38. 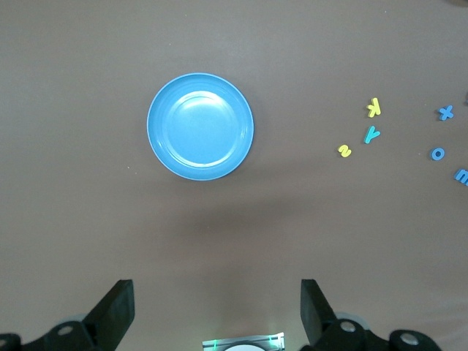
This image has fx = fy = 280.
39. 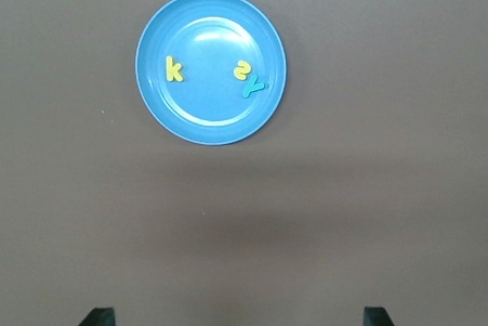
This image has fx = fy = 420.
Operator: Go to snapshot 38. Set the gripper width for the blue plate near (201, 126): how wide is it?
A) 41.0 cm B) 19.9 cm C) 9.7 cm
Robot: B)
